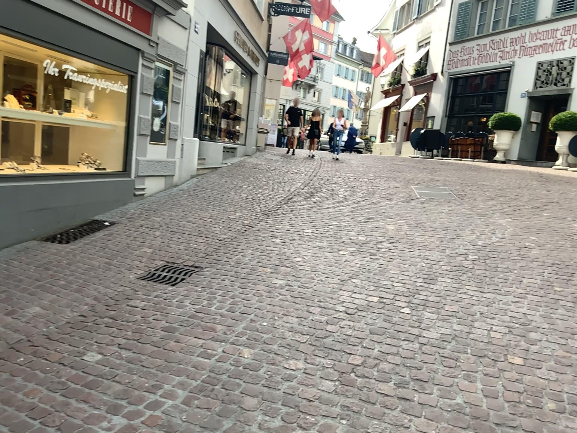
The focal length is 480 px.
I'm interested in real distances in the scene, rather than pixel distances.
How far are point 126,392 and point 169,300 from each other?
124cm

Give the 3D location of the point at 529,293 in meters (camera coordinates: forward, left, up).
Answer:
(3.93, -2.01, -0.62)

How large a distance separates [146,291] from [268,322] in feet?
3.63

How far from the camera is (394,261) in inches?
187

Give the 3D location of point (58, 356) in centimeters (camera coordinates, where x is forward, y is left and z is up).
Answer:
(268, 126, -78)

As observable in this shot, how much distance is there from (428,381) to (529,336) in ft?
3.35

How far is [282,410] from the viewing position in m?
2.22

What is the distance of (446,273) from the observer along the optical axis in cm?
440

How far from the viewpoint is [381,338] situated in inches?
119

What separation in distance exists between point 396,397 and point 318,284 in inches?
65.3

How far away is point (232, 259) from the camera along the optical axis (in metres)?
4.72

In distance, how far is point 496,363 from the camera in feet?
9.00

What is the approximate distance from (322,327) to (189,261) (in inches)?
73.9

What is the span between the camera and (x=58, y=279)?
12.5 ft

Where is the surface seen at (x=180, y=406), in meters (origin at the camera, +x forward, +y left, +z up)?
(2.24, 0.48, -0.88)

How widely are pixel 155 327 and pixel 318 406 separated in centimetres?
129

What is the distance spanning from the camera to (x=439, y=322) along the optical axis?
3.28 metres

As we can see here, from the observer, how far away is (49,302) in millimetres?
3396
